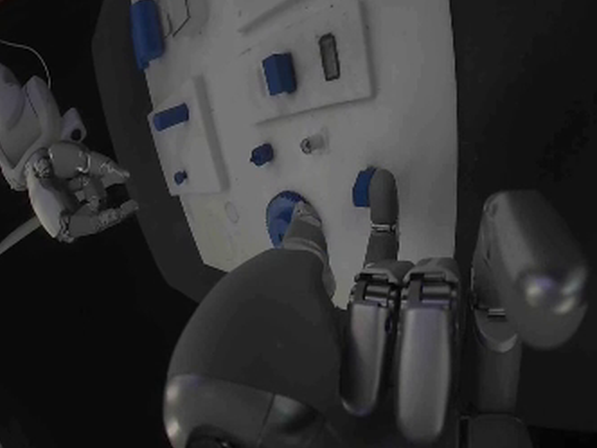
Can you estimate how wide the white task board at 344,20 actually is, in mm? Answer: Close to 53 mm.
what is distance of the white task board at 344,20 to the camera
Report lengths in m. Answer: About 0.129 m from the camera.
